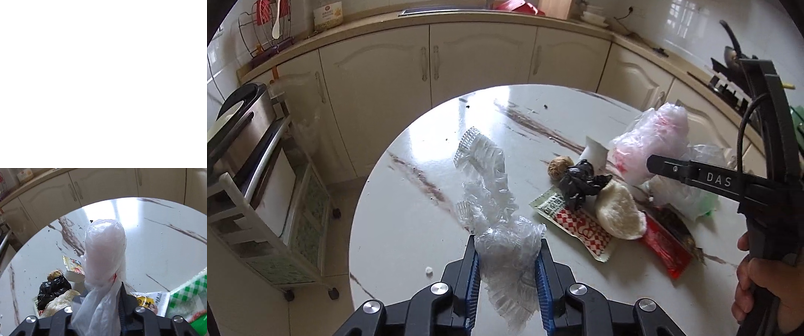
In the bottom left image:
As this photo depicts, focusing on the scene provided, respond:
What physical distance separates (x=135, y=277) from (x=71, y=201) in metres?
0.794

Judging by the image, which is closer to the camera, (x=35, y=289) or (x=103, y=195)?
(x=35, y=289)

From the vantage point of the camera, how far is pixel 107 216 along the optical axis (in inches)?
11.02

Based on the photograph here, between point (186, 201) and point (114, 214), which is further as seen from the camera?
point (186, 201)

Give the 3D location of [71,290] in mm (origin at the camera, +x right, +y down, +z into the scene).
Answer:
(-39, 47, 145)

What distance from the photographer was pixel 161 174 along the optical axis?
69.4 centimetres

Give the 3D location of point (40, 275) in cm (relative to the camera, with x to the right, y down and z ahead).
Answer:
(-11.9, 4.3, 21.3)

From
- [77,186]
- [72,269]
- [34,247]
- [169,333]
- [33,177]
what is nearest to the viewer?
[169,333]

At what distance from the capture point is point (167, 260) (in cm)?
17.1

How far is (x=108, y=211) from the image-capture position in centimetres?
29.4

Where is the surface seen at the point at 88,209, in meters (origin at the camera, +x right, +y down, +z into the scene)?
(-0.039, -0.112, 0.321)

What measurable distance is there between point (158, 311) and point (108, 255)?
84 millimetres

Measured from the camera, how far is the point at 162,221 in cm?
22.6

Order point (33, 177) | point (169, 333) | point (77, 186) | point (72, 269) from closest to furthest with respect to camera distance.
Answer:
point (169, 333) < point (72, 269) < point (77, 186) < point (33, 177)

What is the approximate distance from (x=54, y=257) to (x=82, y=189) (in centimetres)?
67.4

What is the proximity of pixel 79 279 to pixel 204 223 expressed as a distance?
0.865ft

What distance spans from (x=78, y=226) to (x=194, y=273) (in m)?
0.247

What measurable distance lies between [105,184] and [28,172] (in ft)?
2.738

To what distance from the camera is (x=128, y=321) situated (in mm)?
73

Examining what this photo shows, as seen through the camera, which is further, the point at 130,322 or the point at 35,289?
the point at 35,289

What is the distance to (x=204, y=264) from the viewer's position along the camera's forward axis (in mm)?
146

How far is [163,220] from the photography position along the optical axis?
228 millimetres

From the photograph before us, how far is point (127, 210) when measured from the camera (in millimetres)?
277
